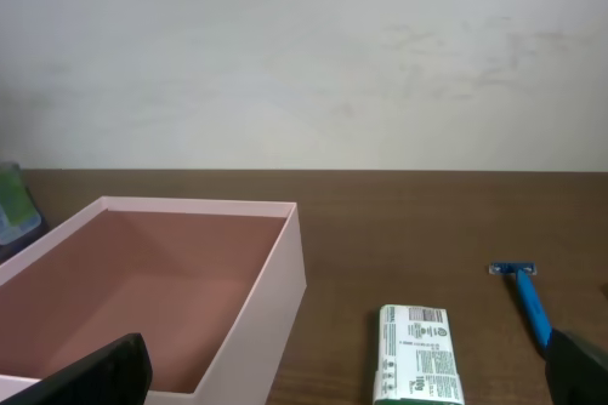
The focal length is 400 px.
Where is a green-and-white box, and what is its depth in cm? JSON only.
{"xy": [418, 388], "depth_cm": 24.7}
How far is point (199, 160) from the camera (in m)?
0.66
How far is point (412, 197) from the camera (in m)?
0.54
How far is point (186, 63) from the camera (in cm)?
58.7
